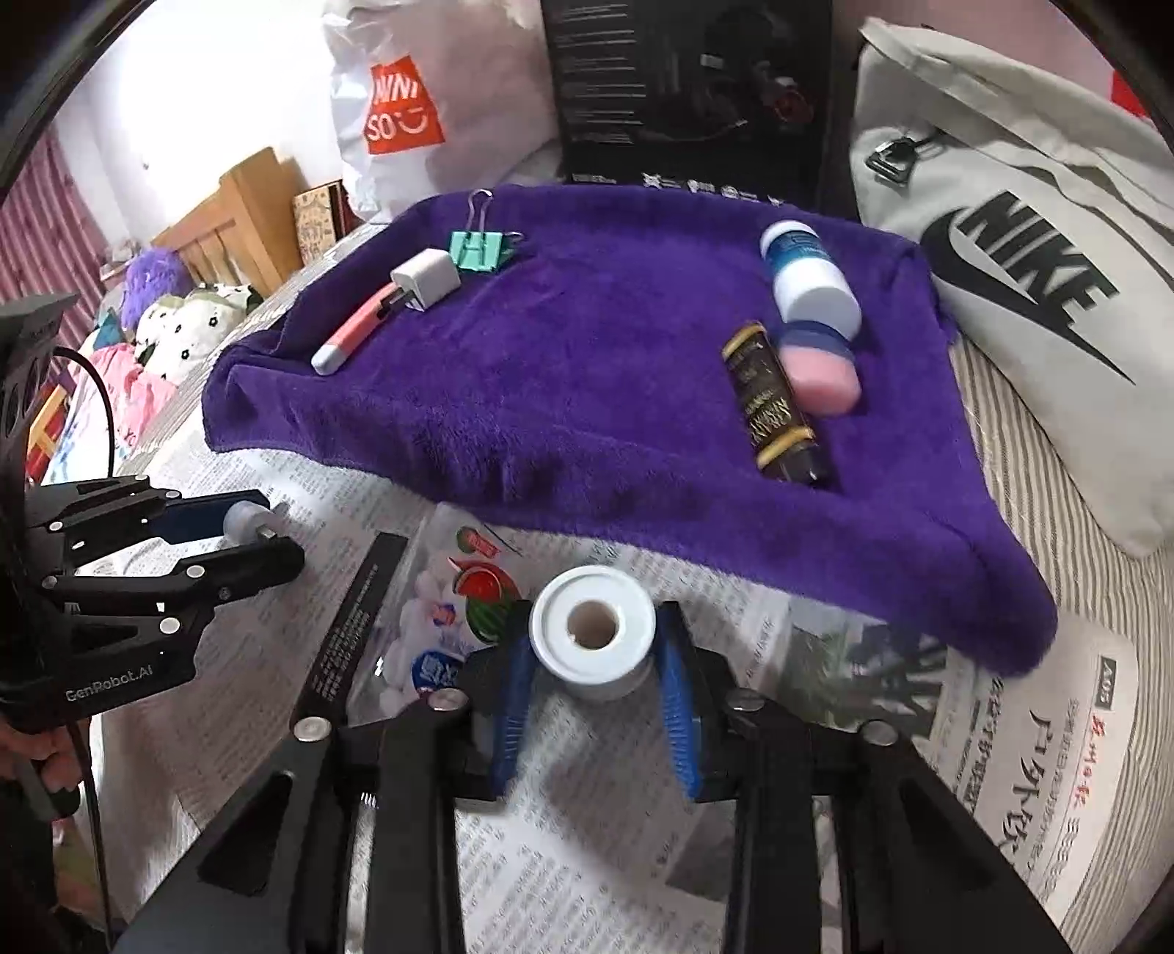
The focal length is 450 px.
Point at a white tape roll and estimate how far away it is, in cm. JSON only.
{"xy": [593, 632], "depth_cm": 10.9}
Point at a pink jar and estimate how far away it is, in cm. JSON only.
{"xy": [819, 375], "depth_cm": 14.9}
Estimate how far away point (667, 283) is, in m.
0.218
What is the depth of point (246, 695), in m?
0.120
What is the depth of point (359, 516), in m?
0.162
